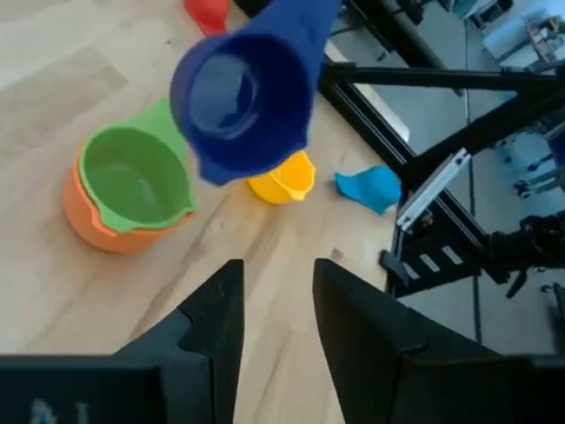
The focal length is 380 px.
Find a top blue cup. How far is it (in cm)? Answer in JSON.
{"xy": [246, 72], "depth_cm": 20.5}
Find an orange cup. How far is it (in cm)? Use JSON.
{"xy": [115, 242], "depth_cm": 26.1}
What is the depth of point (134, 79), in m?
0.37
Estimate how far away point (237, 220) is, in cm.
37.3
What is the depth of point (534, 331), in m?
2.77
